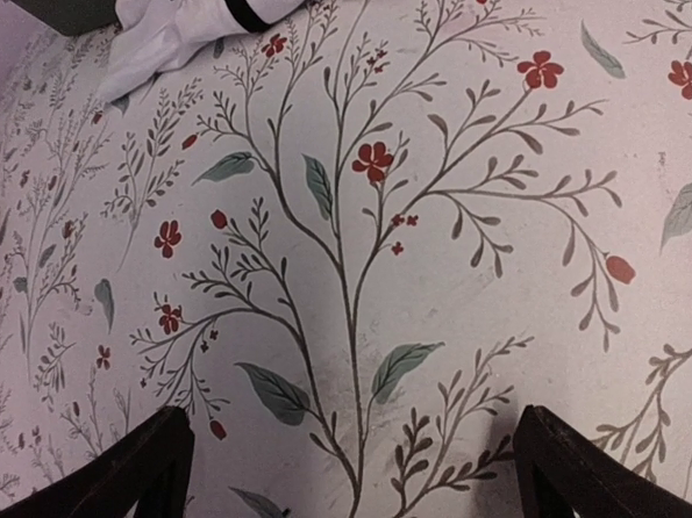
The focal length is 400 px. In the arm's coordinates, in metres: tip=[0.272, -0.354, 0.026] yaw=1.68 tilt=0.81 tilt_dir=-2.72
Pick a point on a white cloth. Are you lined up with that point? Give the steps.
White cloth: pixel (173, 12)
Going straight down, the gripper lands at: (376, 421)
Error right in the picture ≈ -0.103 m
Error up in the picture ≈ 0.195 m
Picture right, in the arm's axes = (cos(yaw), sin(yaw)) = (cos(1.68), sin(1.68)) = (-0.109, 0.994)
Picture up, in the arm's axes = (-sin(yaw), cos(yaw)) = (-0.994, -0.109)
Move = error right * picture right + error up * picture up = -0.103 * (-0.109, 0.994) + 0.195 * (-0.994, -0.109) = (-0.183, -0.124) m
New position = tip + move = (0.272, -0.354) + (-0.183, -0.124) = (0.089, -0.478) m
Length of the move = sqrt((-0.183)^2 + (-0.124)^2) = 0.221 m
Lined up (within 0.02 m)? 0.221 >= 0.02, so no
